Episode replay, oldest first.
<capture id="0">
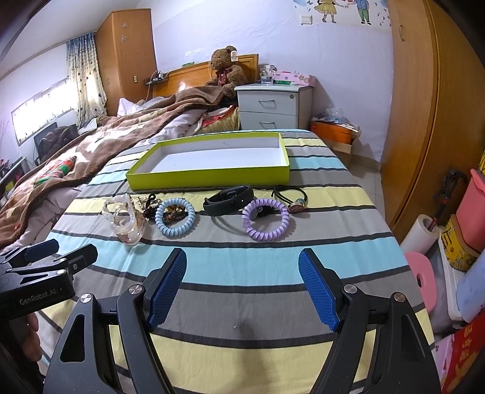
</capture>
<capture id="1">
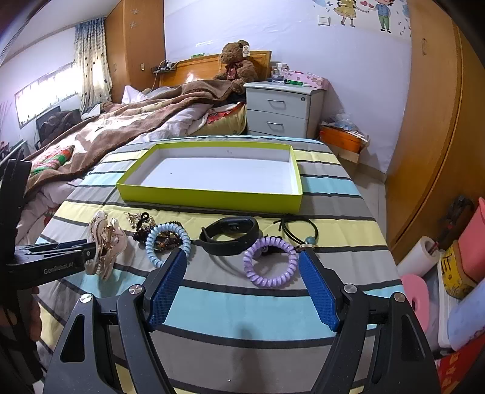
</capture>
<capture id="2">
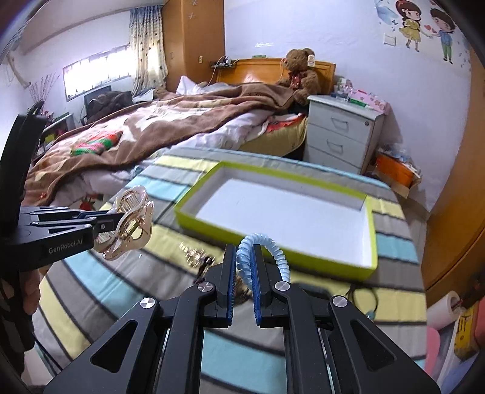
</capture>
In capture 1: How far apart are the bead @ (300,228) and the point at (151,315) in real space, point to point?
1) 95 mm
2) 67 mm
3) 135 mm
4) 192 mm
4) 192 mm
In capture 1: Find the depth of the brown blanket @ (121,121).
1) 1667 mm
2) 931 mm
2) 931 mm
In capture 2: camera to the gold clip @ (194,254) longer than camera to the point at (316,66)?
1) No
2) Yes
1) No
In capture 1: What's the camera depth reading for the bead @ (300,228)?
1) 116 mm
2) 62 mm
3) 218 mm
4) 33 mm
3) 218 mm
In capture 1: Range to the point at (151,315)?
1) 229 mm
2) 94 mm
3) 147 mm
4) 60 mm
4) 60 mm
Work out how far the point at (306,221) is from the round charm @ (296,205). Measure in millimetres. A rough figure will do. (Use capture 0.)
23 mm
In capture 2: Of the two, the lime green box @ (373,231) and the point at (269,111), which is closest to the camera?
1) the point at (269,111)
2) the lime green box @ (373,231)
2) the lime green box @ (373,231)
